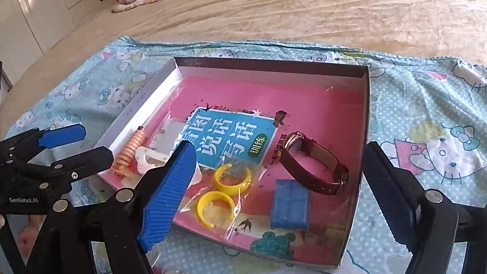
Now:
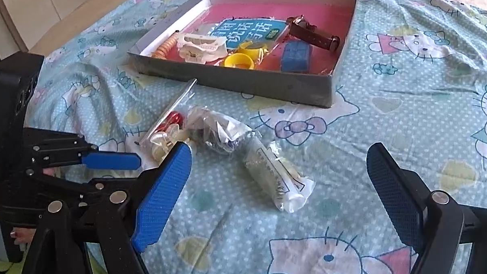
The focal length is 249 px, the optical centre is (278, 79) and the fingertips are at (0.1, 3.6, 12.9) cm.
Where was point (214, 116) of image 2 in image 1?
out of view
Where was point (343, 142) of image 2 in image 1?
out of view
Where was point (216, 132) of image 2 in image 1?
out of view
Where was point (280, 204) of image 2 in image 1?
out of view
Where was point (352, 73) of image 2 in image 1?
[363, 218]
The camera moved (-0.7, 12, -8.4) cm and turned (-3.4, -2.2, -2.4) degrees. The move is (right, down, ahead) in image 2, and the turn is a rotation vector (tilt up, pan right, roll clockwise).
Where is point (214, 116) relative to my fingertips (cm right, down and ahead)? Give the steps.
In image 1: out of view, so can't triangulate
Depth by eye ≈ 22.0 cm
Right of the camera ≈ -5.9 cm
Down from the camera ≈ 3.3 cm
Offset = (right, down, depth) - fingertips = (-5.9, 3.3, 22.0) - (0.1, 3.6, 12.9) = (-6.0, -0.3, 9.1) cm
Between the fingers? no
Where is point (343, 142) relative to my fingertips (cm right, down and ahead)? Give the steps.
In image 1: out of view, so can't triangulate
Depth by eye ≈ 20.6 cm
Right of the camera ≈ 5.6 cm
Down from the camera ≈ 5.5 cm
Offset = (right, down, depth) - fingertips = (5.6, 5.5, 20.6) - (0.1, 3.6, 12.9) = (5.5, 1.9, 7.7) cm
Between the fingers? no
